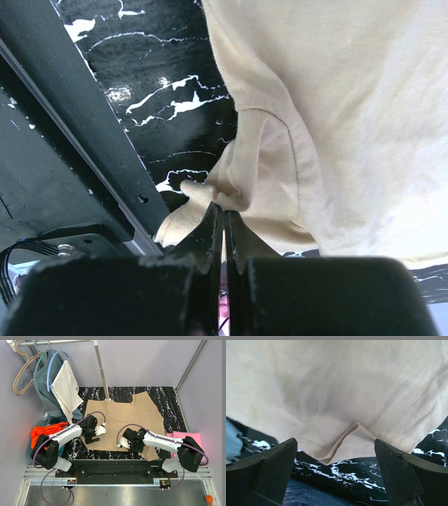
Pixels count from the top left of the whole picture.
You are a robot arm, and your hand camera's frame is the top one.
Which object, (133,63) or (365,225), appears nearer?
(133,63)

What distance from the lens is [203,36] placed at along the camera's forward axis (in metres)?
0.120

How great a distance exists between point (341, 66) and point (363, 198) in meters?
0.106

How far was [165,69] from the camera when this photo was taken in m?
0.130

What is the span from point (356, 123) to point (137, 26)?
0.122 m

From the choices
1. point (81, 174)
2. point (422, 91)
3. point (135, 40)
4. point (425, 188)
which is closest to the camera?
point (135, 40)

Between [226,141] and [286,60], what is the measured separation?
0.057m

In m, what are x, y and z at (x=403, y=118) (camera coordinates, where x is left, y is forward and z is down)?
(-0.102, 0.156, -0.030)

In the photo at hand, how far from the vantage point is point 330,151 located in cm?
16.6

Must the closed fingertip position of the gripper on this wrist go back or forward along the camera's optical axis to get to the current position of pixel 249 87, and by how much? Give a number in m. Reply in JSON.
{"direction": "back", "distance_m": 0.023}

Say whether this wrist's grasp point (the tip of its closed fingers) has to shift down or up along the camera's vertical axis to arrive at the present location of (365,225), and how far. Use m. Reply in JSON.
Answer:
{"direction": "down", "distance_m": 0.024}

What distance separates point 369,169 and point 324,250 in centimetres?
7.9

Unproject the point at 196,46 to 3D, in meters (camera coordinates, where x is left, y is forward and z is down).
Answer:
(0.013, 0.123, -0.056)

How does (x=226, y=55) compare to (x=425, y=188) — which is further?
(x=425, y=188)

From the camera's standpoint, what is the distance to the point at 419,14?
4.58 inches

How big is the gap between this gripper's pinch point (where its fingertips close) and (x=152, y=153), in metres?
0.056

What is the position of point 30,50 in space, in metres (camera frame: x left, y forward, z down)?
(0.094, 0.130, -0.058)

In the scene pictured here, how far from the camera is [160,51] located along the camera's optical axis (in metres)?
0.123

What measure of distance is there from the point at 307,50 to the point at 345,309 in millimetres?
119

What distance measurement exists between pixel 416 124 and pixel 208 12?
0.436 feet

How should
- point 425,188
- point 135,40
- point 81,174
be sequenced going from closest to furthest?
point 135,40 < point 81,174 < point 425,188

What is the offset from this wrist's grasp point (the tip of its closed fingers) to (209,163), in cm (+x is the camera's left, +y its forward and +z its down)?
(0.9, 2.7, -2.4)

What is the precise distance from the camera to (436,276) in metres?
0.348

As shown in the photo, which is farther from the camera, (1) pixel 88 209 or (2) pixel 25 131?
(1) pixel 88 209

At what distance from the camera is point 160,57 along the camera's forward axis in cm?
12.5

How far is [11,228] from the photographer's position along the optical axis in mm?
203

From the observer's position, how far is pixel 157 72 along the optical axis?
0.130 metres
